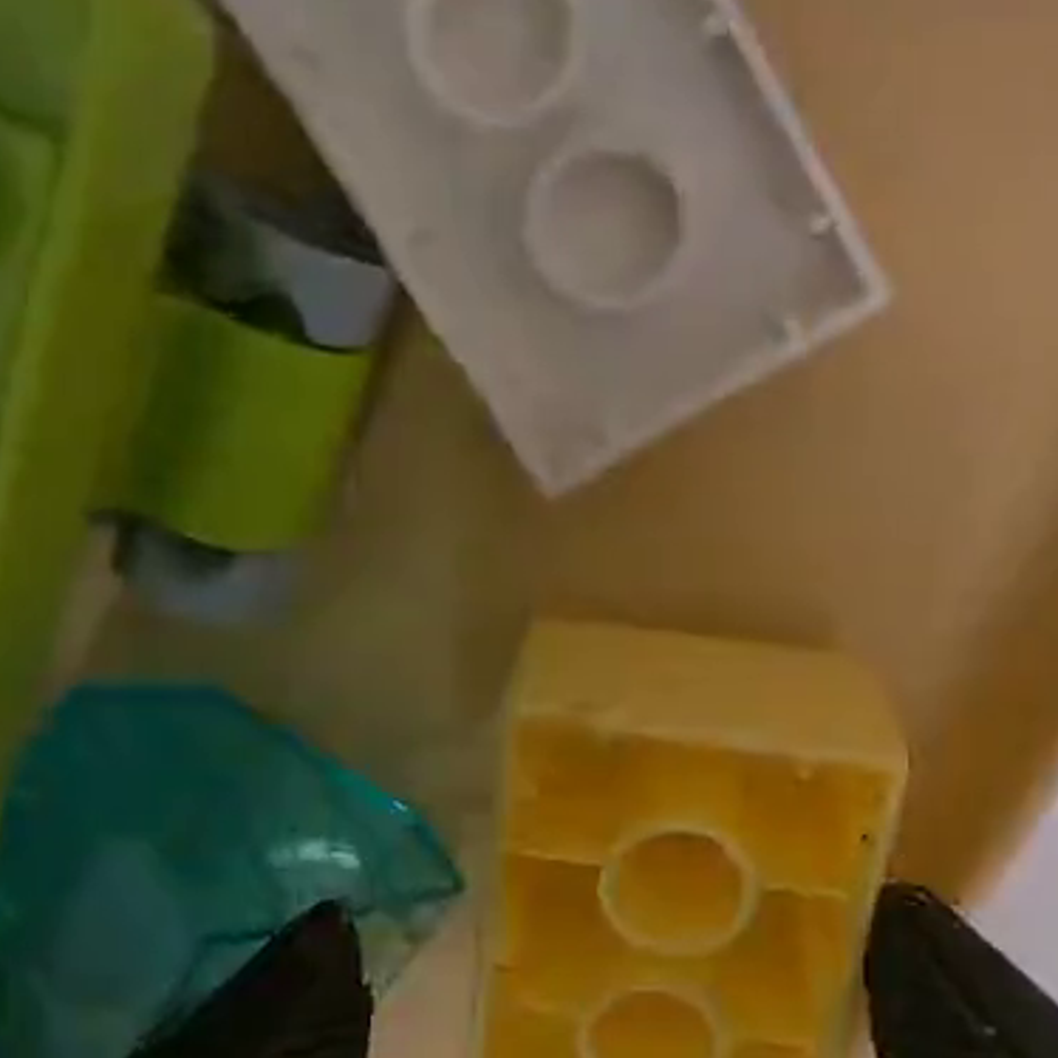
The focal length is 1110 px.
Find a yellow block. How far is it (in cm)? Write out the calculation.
Pixel: (680, 971)
Endpoints: (492, 888), (864, 941)
Size in pixels = sqrt((864 - 492)**2 + (941 - 888)**2) = 376 px
Actual size ~ 3.1 cm
Depth = focal length * actual size / size in pixels = 1110 * 3.1 / 376 = 9.2 cm
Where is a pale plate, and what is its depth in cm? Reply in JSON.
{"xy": [533, 120], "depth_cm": 8.4}
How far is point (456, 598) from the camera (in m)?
0.109
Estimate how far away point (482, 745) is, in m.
0.114
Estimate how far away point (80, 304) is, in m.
0.061
